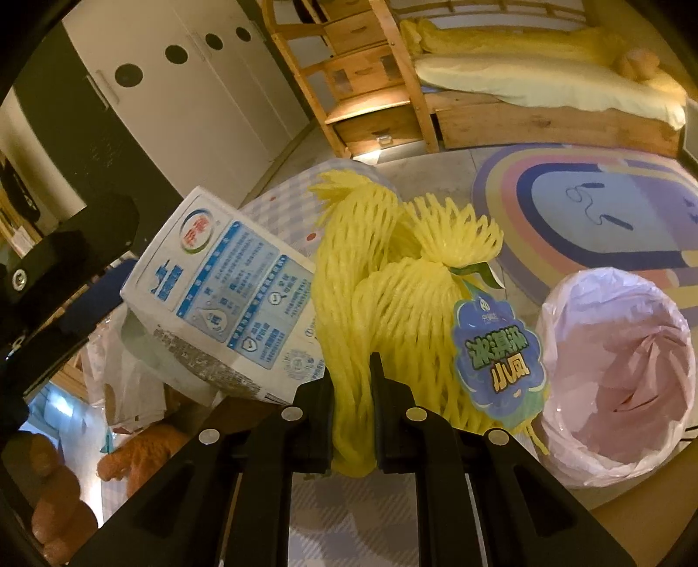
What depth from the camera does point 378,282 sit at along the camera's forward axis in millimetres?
119

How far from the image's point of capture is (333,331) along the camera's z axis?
0.341ft

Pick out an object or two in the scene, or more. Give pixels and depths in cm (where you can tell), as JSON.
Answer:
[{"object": "yellow foam net", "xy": [384, 301]}, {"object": "glossy blue label", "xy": [497, 353], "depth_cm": 9.8}, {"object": "milk carton", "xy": [218, 297]}]

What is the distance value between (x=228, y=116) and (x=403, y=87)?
102.5 cm

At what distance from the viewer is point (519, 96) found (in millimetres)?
676

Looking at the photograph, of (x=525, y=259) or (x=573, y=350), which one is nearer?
(x=573, y=350)

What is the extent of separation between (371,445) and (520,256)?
69.1 centimetres

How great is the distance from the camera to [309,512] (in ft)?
0.338

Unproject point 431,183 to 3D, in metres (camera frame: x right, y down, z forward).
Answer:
(0.295, -0.428, 0.920)

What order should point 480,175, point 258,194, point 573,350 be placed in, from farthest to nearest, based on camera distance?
point 258,194
point 480,175
point 573,350

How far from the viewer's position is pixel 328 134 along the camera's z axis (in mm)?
1097

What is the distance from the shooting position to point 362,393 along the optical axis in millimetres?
92

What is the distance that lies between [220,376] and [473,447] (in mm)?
114

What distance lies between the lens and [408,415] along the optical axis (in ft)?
0.242

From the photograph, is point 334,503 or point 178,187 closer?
point 334,503

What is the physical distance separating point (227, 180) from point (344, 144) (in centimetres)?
67.5

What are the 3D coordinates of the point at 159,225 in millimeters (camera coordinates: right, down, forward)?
(-847, -316, 930)

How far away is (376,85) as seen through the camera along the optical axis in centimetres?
109.1
